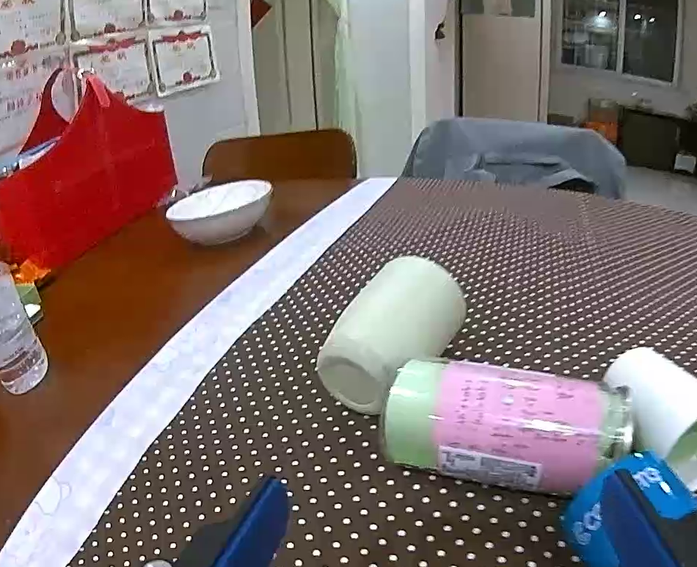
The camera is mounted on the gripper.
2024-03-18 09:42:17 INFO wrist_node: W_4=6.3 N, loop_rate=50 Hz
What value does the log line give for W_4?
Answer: 6.3 N
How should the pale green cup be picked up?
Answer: It is lying on its side, so grip it gently around the middle and keep it from rolling.
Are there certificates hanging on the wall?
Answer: Yes, several certificate-like sheets with red decorations are on the wall at the left.
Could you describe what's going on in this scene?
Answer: A gripper is reaching over a dining table partly covered by a brown cloth with pale dots. A pale green cup, a pink-and-green cylinder, a white cylindrical item and something blue lie on the cloth, while a bowl and a red bag sit on the bare wood. Chairs, a doorway and a window are visible behind the table.
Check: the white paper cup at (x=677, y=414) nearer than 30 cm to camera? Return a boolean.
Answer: True
